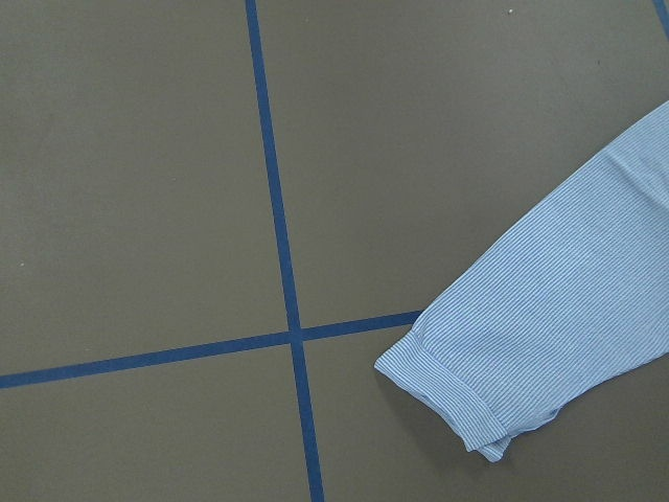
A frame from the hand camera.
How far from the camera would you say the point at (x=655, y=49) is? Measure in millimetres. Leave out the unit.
464
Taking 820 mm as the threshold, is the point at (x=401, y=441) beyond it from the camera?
no
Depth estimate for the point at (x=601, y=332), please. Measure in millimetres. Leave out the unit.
398
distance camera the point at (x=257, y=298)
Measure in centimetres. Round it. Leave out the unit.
40
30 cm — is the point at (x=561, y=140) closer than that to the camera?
no
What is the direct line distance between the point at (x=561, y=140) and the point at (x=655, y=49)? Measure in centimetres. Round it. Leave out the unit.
14
